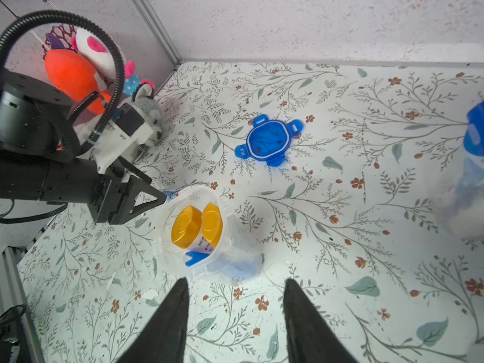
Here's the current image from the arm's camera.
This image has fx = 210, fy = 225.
In the gripper's forward direction, the gap from the tips to the loose blue four-tab lid located at 269,141 measures 31.6 cm.
For the fingers to line up with the loose blue four-tab lid located at 269,141, the hand should shift 6.0 cm right.
